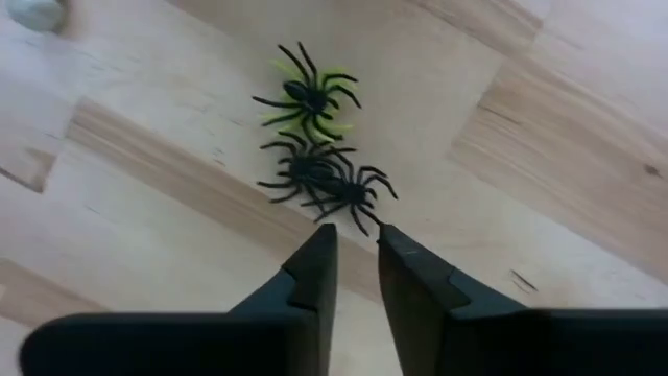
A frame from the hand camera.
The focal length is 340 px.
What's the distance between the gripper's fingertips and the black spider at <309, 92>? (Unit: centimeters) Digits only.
5.4
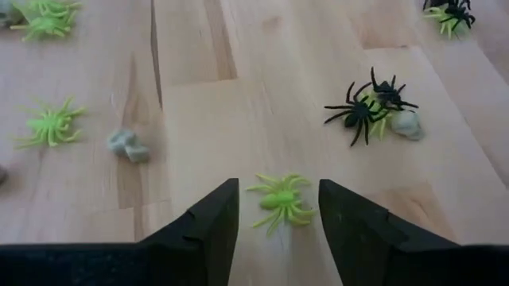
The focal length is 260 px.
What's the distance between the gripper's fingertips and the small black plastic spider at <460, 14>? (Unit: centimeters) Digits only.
19.0
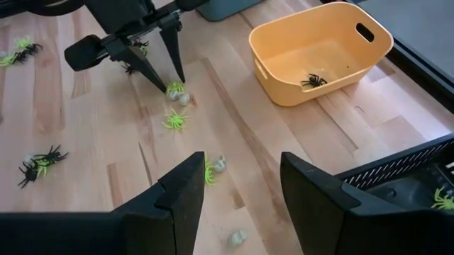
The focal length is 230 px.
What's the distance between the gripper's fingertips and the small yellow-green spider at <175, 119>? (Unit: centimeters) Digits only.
20.4
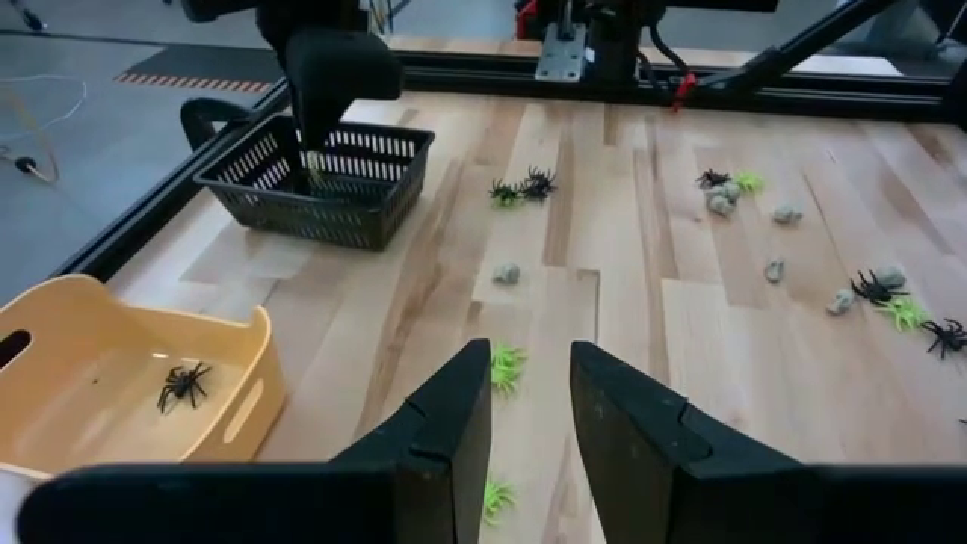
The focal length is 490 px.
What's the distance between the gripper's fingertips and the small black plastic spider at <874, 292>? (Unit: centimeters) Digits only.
34.2
